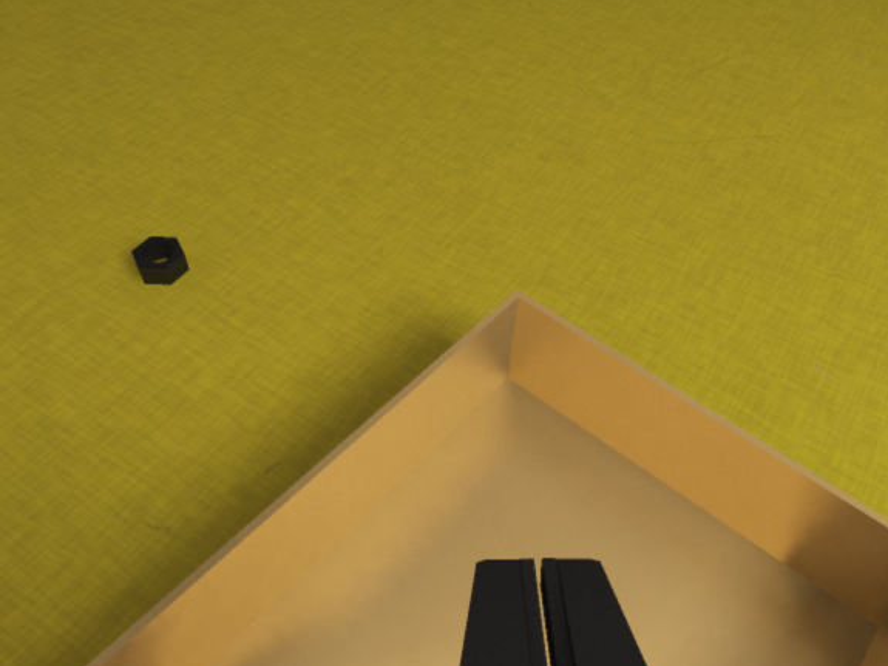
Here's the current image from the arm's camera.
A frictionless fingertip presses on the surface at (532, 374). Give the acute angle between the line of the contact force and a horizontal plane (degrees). 0 degrees
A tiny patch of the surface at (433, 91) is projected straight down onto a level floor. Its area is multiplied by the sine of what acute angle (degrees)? 90 degrees
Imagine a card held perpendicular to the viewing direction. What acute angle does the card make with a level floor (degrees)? 41 degrees
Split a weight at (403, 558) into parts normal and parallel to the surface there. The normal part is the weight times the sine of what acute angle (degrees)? 90 degrees
